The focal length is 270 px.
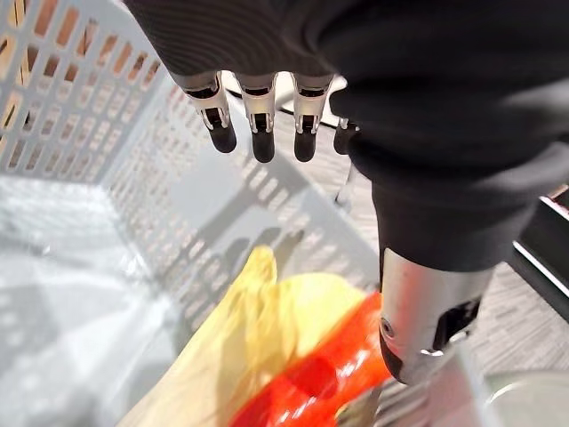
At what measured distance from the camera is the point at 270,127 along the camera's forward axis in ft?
0.586

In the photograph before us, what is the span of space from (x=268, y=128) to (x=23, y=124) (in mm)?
230

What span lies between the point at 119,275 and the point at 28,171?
136 millimetres

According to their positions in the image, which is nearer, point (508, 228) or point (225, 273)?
point (508, 228)

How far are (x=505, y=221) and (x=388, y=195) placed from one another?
0.026 metres

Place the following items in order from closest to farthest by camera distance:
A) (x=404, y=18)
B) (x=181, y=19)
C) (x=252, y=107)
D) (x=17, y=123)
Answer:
(x=404, y=18) < (x=181, y=19) < (x=252, y=107) < (x=17, y=123)

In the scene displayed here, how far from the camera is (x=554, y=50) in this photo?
40mm

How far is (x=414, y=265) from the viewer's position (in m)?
0.075

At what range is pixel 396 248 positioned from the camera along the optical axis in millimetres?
78

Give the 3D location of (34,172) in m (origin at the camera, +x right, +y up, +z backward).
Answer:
(-0.260, 0.050, -0.271)

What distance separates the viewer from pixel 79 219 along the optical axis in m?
0.287

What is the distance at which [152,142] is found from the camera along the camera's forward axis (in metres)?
0.304

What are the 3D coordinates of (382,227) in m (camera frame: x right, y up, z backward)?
(0.027, -0.002, -0.079)

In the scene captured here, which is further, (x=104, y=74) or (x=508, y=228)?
(x=104, y=74)

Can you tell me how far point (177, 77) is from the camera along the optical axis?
0.113 meters

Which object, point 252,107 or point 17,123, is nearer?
point 252,107

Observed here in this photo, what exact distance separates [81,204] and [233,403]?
270 millimetres

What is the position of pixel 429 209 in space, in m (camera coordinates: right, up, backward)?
(0.032, 0.003, -0.062)

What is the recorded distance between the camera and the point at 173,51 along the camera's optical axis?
93 mm

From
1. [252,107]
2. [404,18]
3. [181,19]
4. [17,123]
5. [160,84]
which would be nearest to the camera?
[404,18]

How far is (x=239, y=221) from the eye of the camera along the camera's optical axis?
10.13 inches

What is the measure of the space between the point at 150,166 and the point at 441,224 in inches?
12.48

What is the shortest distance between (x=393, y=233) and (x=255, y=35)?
0.236 ft
